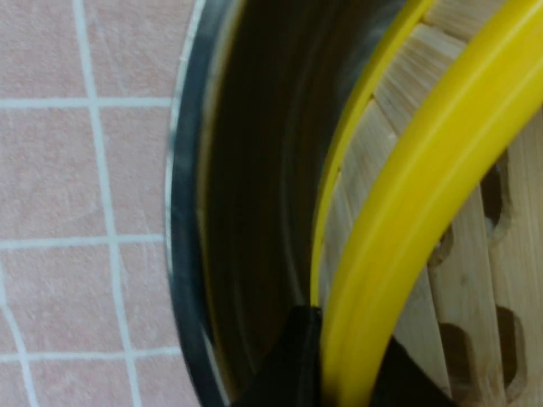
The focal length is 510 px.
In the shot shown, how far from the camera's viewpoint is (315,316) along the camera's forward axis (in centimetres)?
10.9

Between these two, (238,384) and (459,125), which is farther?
(238,384)

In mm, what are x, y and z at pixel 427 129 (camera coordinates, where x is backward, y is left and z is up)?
(-63, -20, 9)

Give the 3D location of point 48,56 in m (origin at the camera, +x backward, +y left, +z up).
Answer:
(-0.175, 0.072, 0.048)

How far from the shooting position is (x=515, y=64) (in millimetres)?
58

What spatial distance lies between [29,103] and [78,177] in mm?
28

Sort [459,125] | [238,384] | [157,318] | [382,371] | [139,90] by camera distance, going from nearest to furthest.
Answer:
[459,125] → [382,371] → [238,384] → [139,90] → [157,318]

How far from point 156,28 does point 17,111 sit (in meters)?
0.053

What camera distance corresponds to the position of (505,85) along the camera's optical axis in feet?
0.193

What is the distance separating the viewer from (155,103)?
0.595 feet

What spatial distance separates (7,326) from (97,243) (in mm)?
46

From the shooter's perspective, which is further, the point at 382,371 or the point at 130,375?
the point at 130,375

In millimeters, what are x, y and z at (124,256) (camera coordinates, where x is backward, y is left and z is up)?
(-194, 53, -19)

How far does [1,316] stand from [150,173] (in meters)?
0.076

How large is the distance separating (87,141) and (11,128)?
2.4 cm

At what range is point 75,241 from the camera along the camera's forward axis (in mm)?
191

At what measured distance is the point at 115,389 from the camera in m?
0.206

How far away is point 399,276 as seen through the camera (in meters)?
0.070

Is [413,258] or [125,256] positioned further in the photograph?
[125,256]

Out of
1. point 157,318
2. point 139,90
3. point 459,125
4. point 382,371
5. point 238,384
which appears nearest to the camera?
point 459,125

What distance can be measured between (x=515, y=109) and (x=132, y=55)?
0.476ft

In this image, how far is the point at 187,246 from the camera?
4.73 inches

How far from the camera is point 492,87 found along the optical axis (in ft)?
0.194
